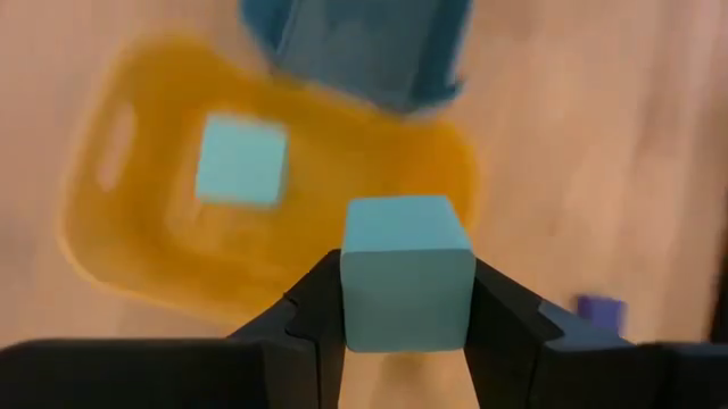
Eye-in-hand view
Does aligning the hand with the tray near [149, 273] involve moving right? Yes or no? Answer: no
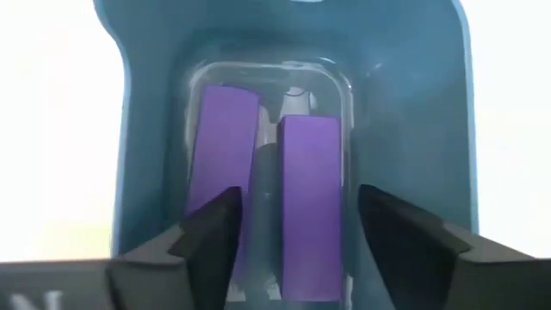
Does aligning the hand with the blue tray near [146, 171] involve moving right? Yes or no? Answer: no
